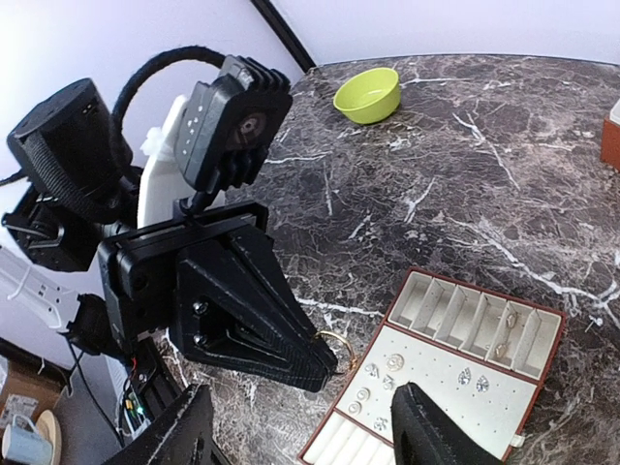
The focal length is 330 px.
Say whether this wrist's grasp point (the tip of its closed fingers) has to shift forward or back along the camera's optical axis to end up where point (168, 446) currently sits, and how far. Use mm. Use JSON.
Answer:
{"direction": "back", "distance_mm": 29}

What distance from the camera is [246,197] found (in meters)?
0.586

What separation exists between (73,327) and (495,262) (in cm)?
54.7

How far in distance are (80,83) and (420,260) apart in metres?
0.332

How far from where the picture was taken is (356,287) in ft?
1.170

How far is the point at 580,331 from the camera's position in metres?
0.199

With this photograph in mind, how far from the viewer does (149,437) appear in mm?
62

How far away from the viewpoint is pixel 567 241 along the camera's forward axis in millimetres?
244

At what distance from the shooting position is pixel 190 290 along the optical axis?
0.138 metres

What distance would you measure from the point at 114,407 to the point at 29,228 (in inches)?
16.80

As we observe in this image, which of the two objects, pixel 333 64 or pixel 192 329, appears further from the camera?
pixel 333 64

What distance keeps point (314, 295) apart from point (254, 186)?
0.281m

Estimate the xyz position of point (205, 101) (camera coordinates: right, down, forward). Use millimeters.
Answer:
(-34, -47, 109)

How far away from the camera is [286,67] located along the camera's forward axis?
0.802 metres

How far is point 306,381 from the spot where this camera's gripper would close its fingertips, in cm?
3.9

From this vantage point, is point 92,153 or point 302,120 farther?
point 302,120

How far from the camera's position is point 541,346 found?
0.207 meters

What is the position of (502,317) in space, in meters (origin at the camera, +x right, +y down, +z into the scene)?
(0.164, 0.068, 0.231)

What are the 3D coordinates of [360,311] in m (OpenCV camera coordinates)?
(0.063, 0.081, 0.337)

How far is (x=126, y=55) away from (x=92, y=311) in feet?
1.639

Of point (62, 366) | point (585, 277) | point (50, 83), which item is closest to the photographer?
point (585, 277)

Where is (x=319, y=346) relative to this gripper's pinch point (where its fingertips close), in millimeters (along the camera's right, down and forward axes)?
(7, -5, 39)

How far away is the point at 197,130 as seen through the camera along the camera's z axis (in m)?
0.116

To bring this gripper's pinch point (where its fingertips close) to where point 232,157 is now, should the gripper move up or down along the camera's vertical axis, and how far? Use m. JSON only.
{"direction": "up", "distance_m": 0.083}

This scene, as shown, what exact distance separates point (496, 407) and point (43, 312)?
1.769ft

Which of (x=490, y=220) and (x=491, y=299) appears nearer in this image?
(x=491, y=299)

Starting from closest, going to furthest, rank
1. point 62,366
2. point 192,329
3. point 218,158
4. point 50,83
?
point 218,158, point 192,329, point 50,83, point 62,366
